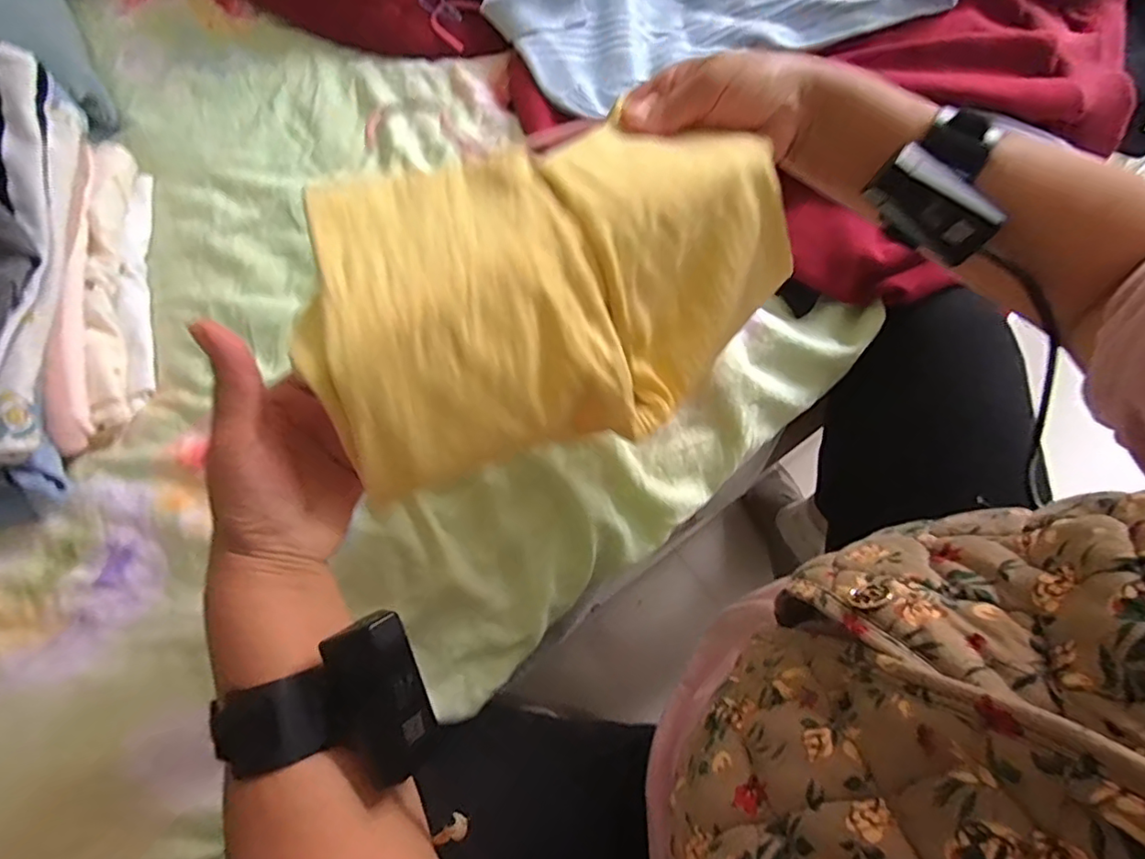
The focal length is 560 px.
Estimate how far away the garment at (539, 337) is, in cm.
33.1
